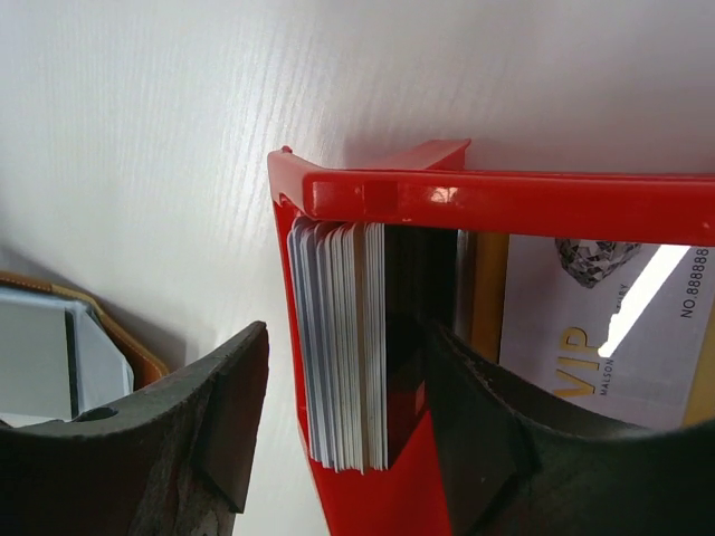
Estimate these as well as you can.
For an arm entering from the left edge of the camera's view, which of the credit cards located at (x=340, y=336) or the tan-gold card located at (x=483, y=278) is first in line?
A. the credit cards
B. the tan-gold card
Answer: A. the credit cards
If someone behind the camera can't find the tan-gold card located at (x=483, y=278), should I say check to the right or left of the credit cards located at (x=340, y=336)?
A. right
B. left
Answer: A. right
